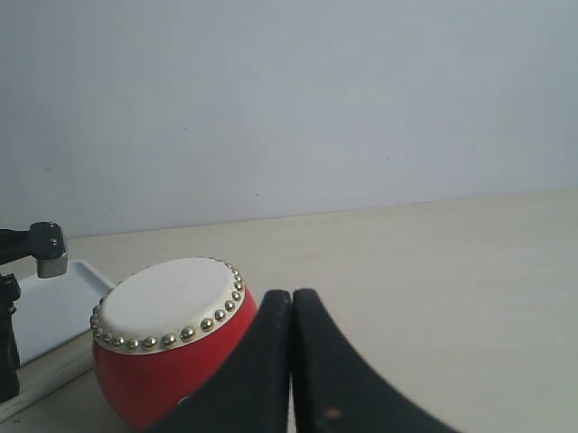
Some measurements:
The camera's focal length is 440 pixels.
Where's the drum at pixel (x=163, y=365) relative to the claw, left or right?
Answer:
Left
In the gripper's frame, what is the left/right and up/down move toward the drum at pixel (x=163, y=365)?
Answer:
Left 0.086 m; down 0.144 m
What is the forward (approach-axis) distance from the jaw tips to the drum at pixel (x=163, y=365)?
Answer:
~0.152 m
